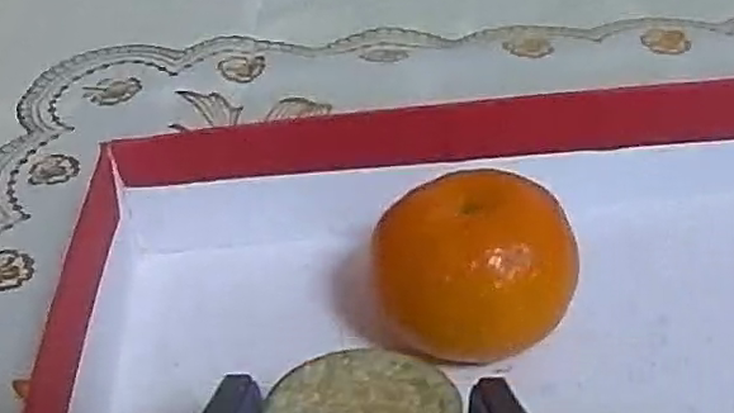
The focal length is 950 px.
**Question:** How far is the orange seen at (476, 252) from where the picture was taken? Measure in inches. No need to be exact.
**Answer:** 8 inches.

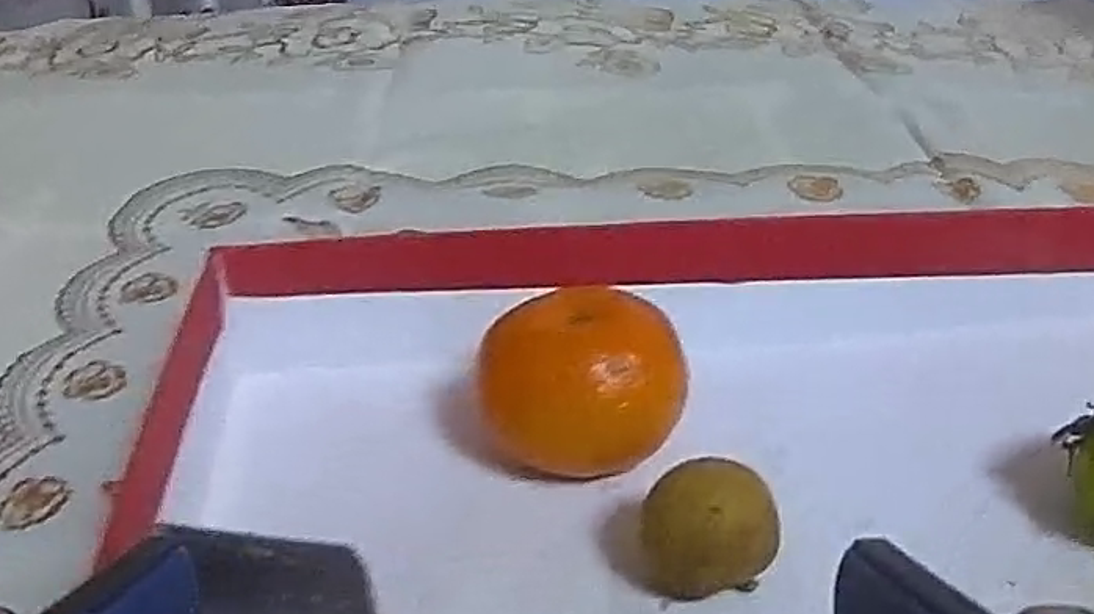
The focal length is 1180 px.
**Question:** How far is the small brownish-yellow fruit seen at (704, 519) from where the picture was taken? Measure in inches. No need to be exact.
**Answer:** 8 inches.

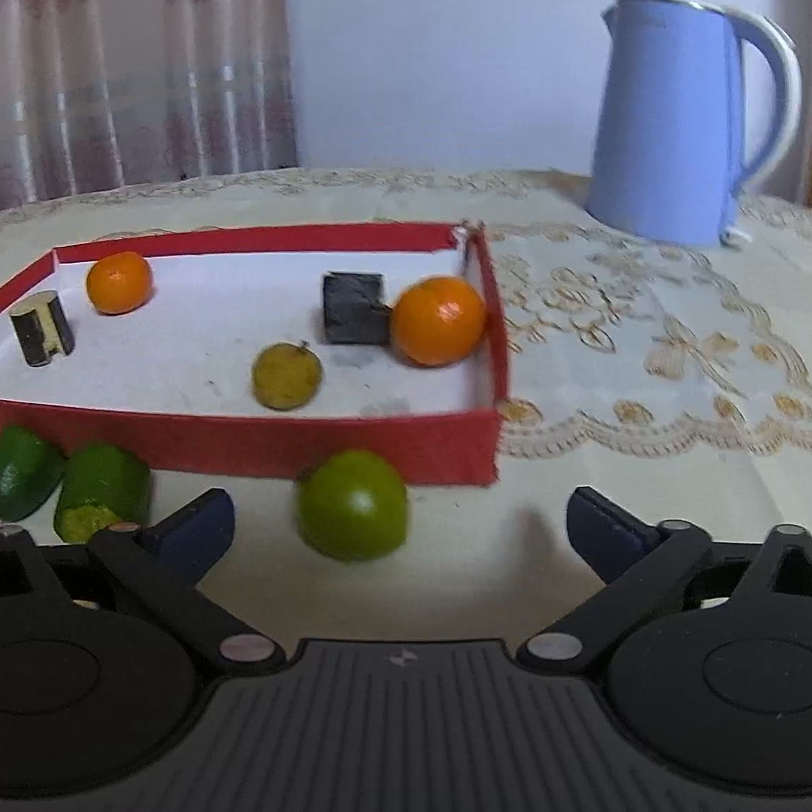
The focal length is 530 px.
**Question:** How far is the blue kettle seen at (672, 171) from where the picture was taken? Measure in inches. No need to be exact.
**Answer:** 16 inches.

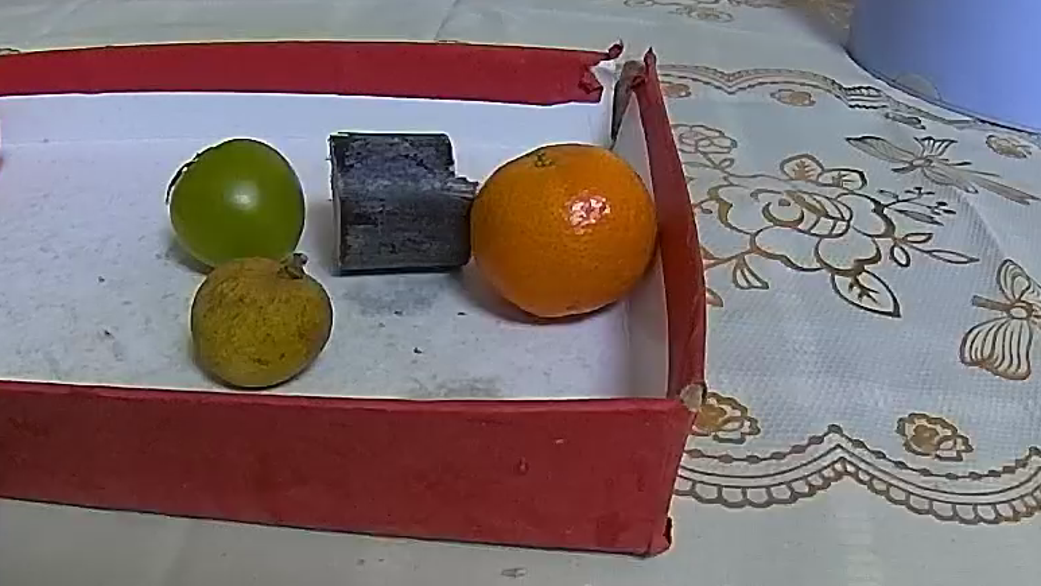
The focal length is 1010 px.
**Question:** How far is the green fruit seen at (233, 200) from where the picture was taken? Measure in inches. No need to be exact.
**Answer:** 10 inches.

